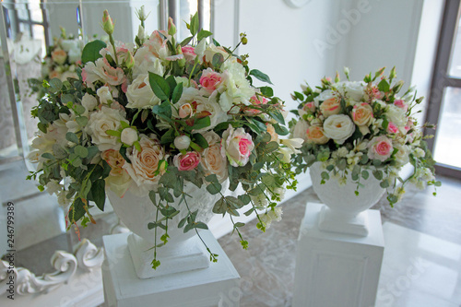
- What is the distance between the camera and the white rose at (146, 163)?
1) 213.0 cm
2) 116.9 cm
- 2
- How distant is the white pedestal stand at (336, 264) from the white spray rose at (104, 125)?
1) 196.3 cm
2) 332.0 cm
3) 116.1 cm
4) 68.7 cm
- 3
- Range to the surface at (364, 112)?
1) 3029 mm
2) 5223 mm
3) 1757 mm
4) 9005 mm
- 3
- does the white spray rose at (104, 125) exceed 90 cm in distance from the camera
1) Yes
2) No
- 1
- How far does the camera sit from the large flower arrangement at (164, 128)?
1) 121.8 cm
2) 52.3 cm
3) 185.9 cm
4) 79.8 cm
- 1
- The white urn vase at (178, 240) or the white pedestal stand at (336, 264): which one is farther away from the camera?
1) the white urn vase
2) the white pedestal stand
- 2
